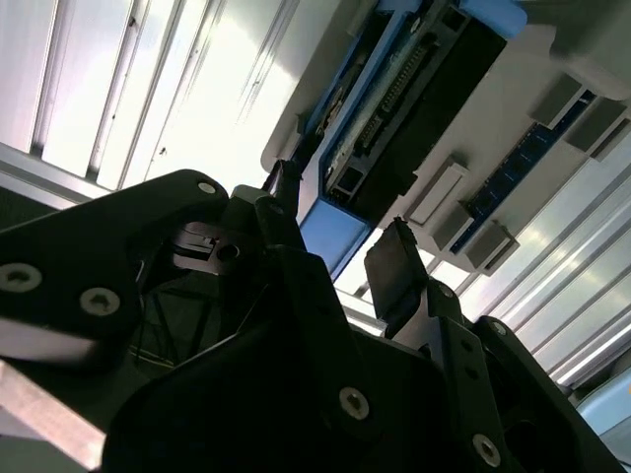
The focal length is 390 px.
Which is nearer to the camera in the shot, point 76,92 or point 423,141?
point 423,141

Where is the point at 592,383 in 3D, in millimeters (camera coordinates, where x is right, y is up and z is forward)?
(301, -162, 418)

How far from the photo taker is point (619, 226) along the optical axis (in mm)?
324

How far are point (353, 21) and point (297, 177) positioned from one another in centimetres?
14.9

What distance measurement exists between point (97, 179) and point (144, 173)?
37 mm

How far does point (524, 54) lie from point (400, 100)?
183 mm

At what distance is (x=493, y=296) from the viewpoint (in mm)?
362

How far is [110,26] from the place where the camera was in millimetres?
243

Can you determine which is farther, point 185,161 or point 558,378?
point 558,378

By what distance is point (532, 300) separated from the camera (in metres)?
0.364

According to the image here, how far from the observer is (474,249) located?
31.8cm

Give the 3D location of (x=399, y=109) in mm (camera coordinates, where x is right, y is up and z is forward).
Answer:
(27, 39, 120)

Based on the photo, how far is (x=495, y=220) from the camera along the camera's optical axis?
311mm

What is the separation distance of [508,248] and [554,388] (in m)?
0.221

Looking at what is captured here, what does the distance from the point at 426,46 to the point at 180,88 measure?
200 millimetres

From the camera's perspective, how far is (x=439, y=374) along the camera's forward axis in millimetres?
84

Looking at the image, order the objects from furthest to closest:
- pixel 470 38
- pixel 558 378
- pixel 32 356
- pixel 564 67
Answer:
pixel 558 378 > pixel 564 67 > pixel 470 38 > pixel 32 356

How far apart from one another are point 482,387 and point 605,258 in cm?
34.2

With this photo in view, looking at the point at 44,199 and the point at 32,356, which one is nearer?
the point at 32,356

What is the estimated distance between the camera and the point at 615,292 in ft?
1.183

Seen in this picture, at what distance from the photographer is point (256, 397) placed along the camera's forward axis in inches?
2.61

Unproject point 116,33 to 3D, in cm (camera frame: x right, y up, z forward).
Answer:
(-12.5, 12.7, 24.5)

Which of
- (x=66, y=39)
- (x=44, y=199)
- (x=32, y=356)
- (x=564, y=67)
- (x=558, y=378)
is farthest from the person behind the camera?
(x=558, y=378)
